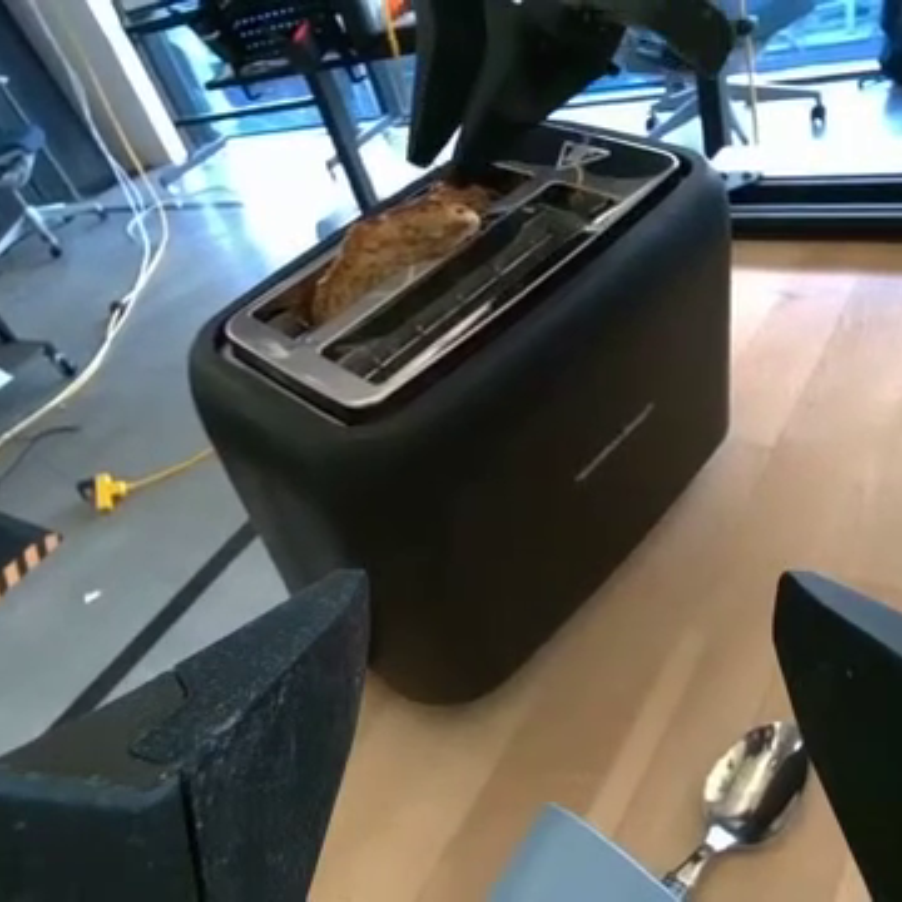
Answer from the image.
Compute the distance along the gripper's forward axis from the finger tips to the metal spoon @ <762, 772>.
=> Approximately 0.148 m.
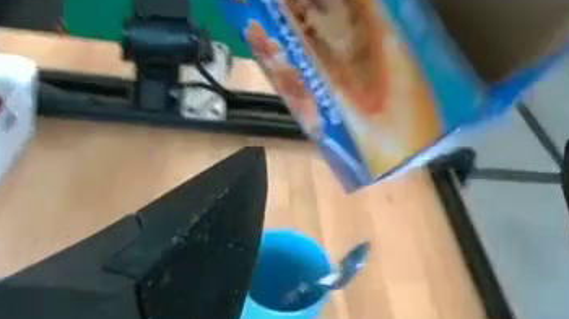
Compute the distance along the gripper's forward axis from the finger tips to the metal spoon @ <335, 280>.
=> Approximately 0.224 m.
